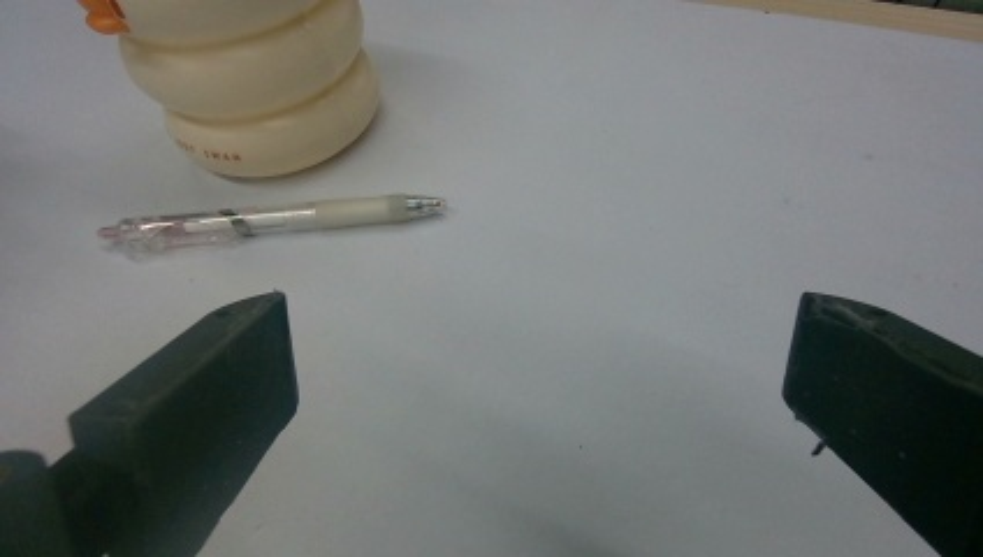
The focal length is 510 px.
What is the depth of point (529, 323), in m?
0.18
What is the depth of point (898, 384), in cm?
6.8
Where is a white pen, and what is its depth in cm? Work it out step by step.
Position in the image: (144, 235)
Edge pixels: (108, 239), (439, 198)
Apparent size = √((439 − 108)² + (239 − 198)²) = 334 px
Actual size ≈ 14.3 cm
Distance from the camera = focal length × actual size ÷ apparent size = 510 × 14.3 ÷ 334 = 21.8 cm
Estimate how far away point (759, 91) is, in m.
0.25
